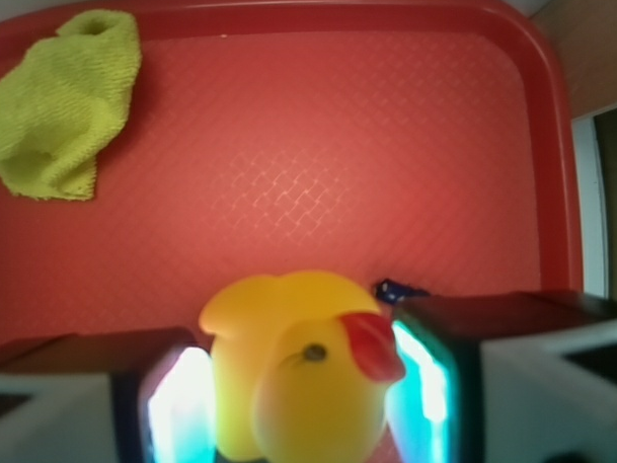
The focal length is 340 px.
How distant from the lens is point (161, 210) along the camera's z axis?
197 mm

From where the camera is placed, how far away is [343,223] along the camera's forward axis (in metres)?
0.206

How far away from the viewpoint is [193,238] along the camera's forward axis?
0.198m

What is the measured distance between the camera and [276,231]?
20.3 centimetres

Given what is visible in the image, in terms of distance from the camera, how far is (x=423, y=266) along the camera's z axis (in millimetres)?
209

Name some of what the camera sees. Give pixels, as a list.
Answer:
- yellow duck [298, 381]

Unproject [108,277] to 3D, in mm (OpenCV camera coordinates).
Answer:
(-121, 28, 195)

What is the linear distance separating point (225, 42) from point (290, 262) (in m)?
0.145

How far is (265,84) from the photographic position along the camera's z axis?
0.206 metres

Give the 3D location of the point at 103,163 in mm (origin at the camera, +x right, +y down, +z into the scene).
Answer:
(-126, -42, 197)

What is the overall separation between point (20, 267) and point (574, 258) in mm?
342

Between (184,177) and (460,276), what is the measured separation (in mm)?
181

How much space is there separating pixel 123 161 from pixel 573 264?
0.282 m

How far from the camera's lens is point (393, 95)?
212mm

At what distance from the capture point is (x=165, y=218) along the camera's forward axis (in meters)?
0.197
